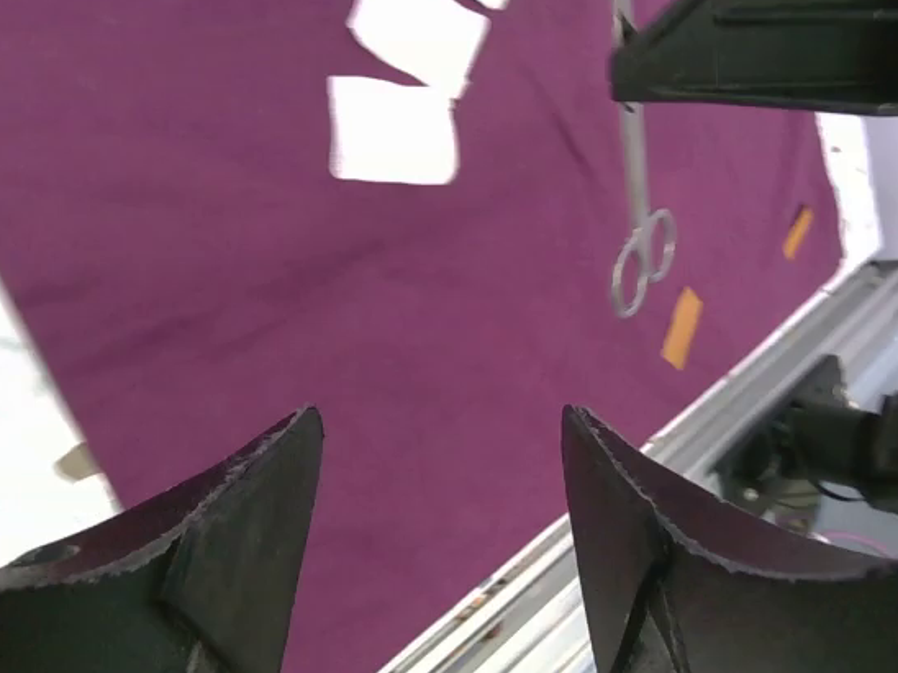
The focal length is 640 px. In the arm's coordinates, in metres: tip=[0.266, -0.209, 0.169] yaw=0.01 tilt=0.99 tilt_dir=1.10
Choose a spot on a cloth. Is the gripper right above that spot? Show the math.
Cloth: pixel (207, 287)
Where the gripper would land: (246, 363)
Error right in the picture ≈ -0.017 m
Error up in the picture ≈ 0.032 m
Picture right, in the arm's axes = (cos(yaw), sin(yaw)) = (cos(0.01), sin(0.01)) = (1.000, 0.010)
Picture up, in the arm's axes = (-sin(yaw), cos(yaw)) = (-0.010, 1.000)
Move = error right * picture right + error up * picture up = -0.017 * (1.000, 0.010) + 0.032 * (-0.010, 1.000) = (-0.017, 0.032) m
New position = tip + move = (0.266, -0.209) + (-0.017, 0.032) = (0.249, -0.177) m
Length of the move = sqrt((-0.017)^2 + 0.032^2) = 0.036 m
Lined up (within 0.02 m)? 0.036 >= 0.02, so no
